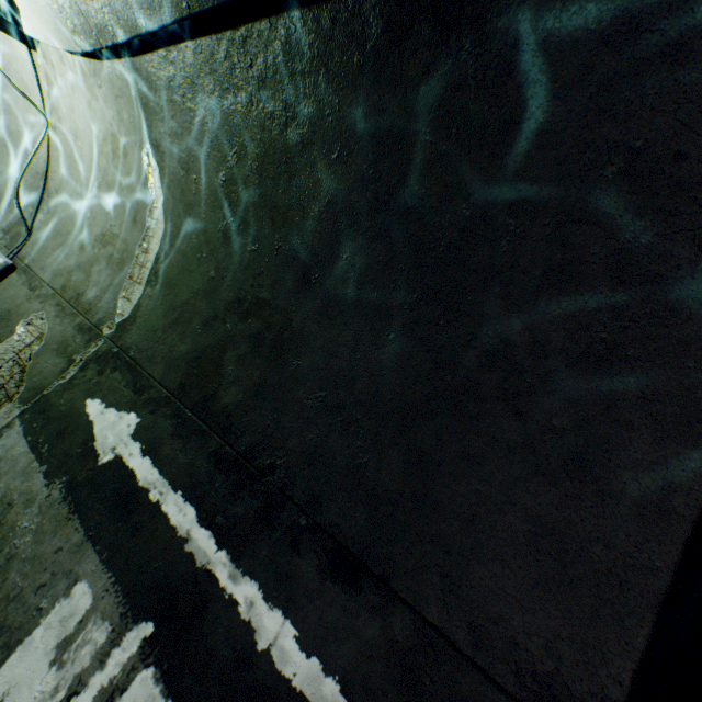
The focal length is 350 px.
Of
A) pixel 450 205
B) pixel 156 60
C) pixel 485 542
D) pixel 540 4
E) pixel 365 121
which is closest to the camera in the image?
pixel 540 4

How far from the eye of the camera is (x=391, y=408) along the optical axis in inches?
68.9

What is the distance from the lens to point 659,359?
3.85ft

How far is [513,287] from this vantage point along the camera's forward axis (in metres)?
1.43

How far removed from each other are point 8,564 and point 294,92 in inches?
129

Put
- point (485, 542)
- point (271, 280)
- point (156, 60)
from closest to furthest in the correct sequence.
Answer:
1. point (485, 542)
2. point (271, 280)
3. point (156, 60)

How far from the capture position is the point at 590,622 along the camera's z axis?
1.19m

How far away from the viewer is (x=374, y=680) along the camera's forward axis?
1359mm

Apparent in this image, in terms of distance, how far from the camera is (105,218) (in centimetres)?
389

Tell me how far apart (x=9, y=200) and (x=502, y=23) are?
235 inches

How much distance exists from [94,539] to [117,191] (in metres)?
3.38

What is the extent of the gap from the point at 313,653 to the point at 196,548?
82 cm

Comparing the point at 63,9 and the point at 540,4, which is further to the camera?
the point at 63,9

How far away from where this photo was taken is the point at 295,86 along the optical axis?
6.12 feet

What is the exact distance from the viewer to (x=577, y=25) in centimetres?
109

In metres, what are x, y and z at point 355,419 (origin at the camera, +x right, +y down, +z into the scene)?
(0.03, 0.36, 1.84)

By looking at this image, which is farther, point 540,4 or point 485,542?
point 485,542

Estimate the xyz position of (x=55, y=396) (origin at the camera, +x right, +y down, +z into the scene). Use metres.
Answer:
(-2.60, 0.40, 3.09)

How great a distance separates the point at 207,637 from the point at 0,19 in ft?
19.5

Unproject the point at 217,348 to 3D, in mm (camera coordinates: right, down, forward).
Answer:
(-972, -20, 2561)

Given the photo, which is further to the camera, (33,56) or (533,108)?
(33,56)

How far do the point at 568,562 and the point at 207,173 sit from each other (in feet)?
10.3

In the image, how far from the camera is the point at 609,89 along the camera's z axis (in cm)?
110
